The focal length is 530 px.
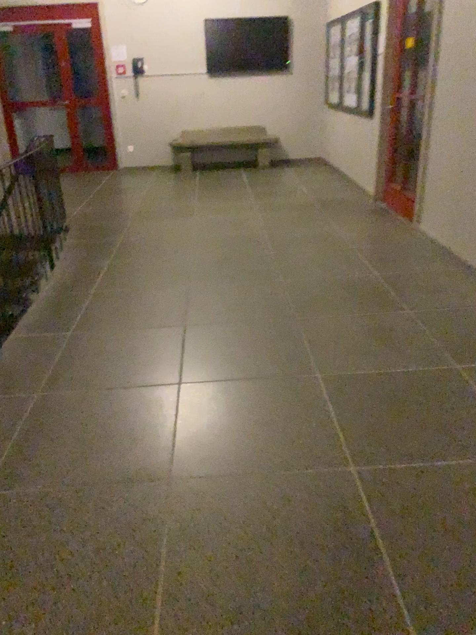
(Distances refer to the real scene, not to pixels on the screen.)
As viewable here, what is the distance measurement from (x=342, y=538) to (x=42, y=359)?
1885 millimetres

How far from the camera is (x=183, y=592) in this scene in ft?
5.03

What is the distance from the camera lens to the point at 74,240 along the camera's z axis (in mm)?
4891

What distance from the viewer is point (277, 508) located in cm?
183

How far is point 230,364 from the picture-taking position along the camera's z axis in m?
2.73

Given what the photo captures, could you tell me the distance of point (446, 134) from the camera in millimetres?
3994

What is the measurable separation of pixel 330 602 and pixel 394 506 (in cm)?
45

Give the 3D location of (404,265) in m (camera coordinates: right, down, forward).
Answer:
(1.26, -0.34, 4.00)

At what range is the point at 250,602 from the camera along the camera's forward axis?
150 centimetres

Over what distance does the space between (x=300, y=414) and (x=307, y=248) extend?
2.40 meters

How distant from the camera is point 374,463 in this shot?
2006 mm

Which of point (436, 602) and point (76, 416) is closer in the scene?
point (436, 602)

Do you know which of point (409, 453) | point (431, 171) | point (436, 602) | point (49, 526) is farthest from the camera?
point (431, 171)

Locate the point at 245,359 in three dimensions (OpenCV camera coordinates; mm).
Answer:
(44, 257, 2771)

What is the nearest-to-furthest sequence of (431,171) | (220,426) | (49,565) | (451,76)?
(49,565) → (220,426) → (451,76) → (431,171)

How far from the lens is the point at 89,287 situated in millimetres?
3848

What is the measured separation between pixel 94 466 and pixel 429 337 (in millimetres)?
1876

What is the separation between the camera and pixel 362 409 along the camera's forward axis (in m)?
2.33

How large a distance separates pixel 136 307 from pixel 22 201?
1127 mm

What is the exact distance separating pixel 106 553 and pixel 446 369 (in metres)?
1.77

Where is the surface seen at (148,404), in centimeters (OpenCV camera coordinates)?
(-41, 43, 243)

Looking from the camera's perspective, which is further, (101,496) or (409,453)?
(409,453)
